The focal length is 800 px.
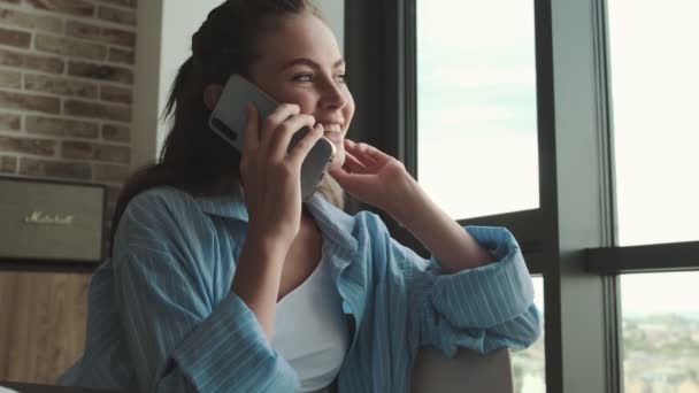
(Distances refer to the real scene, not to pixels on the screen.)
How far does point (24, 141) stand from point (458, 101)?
1.61 m

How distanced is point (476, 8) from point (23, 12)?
1.70 metres

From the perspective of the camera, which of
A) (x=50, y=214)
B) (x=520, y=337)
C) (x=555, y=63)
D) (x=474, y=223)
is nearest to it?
(x=520, y=337)

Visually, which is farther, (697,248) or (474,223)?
(474,223)

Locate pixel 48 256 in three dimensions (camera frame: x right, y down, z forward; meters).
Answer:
(-1.02, 0.21, 2.73)

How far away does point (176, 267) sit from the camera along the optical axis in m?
1.16

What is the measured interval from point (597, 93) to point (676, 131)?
268 millimetres

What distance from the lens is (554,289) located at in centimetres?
193

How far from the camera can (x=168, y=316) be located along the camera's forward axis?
1.11 m

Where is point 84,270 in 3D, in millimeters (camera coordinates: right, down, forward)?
(-910, 255, 2760)

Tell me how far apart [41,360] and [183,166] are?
4.84ft

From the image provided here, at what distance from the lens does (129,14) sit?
3.24 meters

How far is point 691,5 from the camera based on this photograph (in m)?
1.78

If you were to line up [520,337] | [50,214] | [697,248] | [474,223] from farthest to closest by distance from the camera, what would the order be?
[50,214] > [474,223] > [697,248] > [520,337]

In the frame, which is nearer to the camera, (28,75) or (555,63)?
(555,63)

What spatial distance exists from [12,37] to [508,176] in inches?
75.3

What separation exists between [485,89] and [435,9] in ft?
1.47

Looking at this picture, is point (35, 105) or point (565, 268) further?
point (35, 105)

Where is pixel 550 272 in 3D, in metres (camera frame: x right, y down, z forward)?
(0.49, 0.19, 1.95)

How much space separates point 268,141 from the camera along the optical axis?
1229mm

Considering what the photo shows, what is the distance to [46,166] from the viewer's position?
3016 millimetres

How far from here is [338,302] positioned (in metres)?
1.37

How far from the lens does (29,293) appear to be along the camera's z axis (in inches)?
102
